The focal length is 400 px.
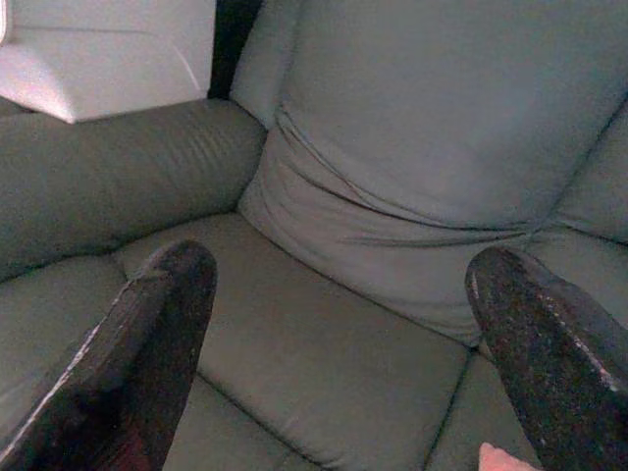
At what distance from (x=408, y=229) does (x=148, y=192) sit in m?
0.396

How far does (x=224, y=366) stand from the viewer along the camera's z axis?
0.489 meters

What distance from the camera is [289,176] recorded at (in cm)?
66.0

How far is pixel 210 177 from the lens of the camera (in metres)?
0.672

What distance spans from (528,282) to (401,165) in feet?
1.710

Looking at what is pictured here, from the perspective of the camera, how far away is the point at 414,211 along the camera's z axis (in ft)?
1.927

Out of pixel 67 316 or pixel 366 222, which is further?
pixel 366 222

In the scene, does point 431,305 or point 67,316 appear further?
point 431,305

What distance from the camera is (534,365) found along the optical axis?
0.241 ft

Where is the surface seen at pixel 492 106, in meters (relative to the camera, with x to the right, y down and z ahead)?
(0.229, -0.171, 0.519)

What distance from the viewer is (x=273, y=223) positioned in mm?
678

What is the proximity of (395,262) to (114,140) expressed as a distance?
0.460 meters

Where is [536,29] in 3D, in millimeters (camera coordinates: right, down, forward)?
(276, -261, 496)

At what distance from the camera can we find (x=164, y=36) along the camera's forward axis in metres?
0.657

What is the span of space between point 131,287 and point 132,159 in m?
0.589

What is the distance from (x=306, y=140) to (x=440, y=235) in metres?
0.257

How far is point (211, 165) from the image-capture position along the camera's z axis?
67.1cm

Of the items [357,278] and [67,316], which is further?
[357,278]

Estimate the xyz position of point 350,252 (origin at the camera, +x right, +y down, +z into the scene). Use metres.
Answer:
(0.053, 0.025, 0.621)

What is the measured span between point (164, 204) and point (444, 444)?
1.687 ft

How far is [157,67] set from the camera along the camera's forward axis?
26.33 inches
